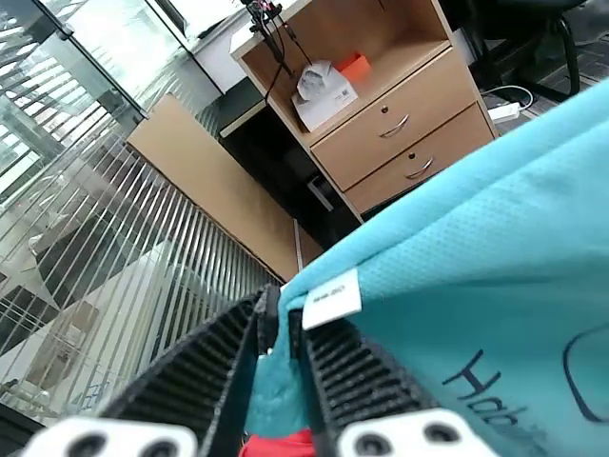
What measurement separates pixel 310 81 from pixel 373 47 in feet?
0.93

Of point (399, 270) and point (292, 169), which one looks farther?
point (292, 169)

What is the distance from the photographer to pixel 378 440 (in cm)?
7.2

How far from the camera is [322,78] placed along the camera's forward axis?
151.0cm

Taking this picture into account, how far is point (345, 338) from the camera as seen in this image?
0.336 feet

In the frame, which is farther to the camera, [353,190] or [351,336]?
[353,190]

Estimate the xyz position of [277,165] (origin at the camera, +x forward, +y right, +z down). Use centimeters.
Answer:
(211.0, -13.4, -30.1)

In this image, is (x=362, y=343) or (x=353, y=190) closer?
(x=362, y=343)

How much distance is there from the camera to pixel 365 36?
1.56 metres

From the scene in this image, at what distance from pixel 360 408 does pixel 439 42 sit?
144.7 cm

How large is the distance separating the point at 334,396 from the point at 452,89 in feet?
4.70

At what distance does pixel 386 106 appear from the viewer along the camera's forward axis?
1.40m

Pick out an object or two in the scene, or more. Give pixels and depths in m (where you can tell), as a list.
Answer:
- orange box (354, 67): 1.563 m
- wooden board (220, 200)
- wooden cabinet (400, 125): 1.435 m

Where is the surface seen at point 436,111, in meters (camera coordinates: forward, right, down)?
(1.406, 0.429, -0.373)

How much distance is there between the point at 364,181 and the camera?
5.175ft

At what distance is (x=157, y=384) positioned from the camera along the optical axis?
86 mm

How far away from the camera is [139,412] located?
7.9 cm

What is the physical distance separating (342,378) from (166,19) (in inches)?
94.95
